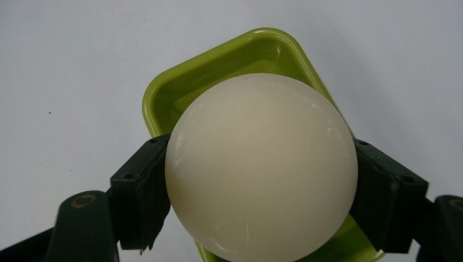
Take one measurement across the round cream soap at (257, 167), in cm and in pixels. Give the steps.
Actual size: about 6.2 cm
Endpoints: (166, 167), (356, 167)
Size in pixels = 356 - 166 = 190 px
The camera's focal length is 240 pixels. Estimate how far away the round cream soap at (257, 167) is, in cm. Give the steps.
Distance from the camera = focal length * actual size / size in pixels = 240 * 6.2 / 190 = 7.8 cm
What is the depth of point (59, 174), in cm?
15.9
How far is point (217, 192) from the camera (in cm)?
7.3
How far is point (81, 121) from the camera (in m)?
0.165
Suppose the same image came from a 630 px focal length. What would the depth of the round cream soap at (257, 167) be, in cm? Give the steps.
Distance from the camera = focal length * actual size / size in pixels = 630 * 6.2 / 190 = 20.6 cm
